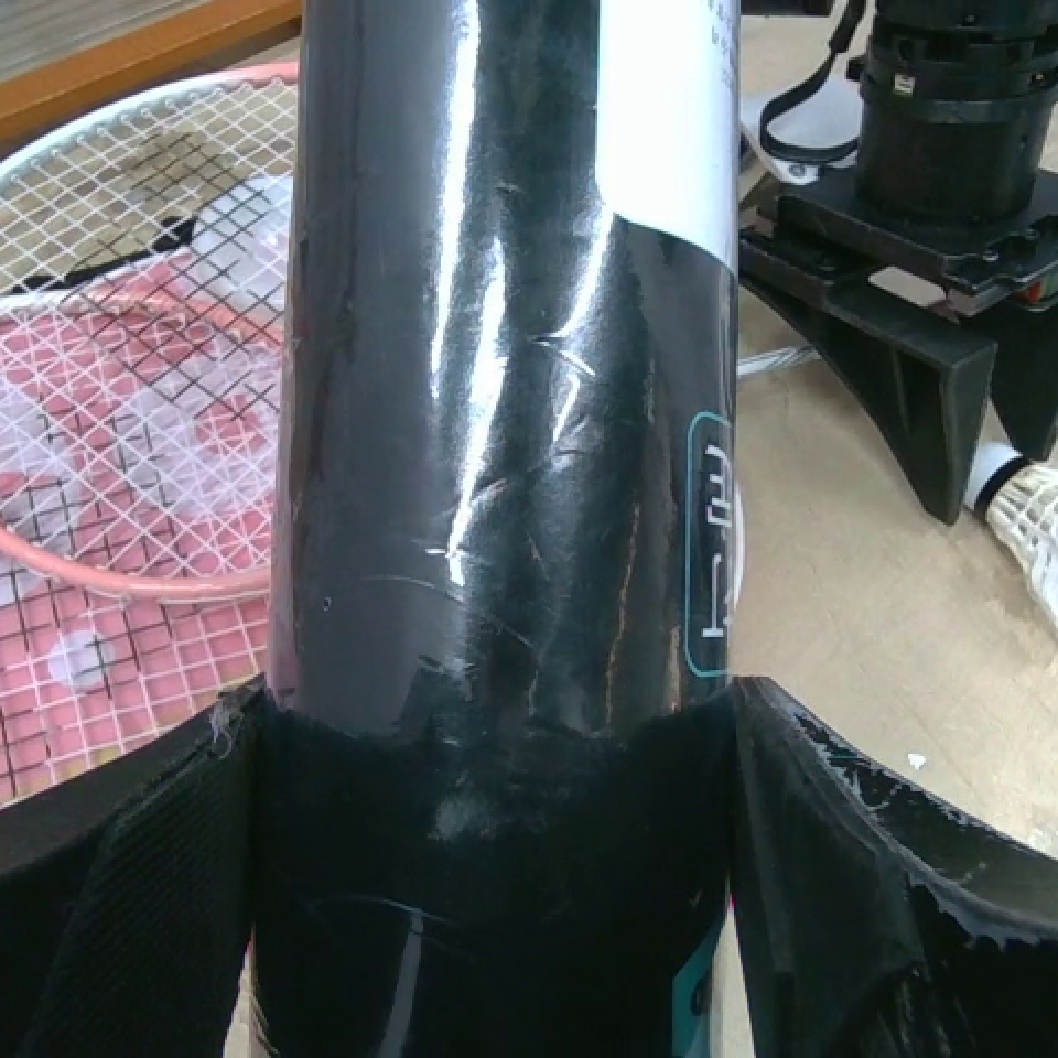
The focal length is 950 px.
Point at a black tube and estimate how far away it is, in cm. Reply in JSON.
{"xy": [492, 799], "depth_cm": 10.5}
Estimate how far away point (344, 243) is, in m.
0.116
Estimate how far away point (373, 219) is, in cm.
11.4
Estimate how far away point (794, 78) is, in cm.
48.7
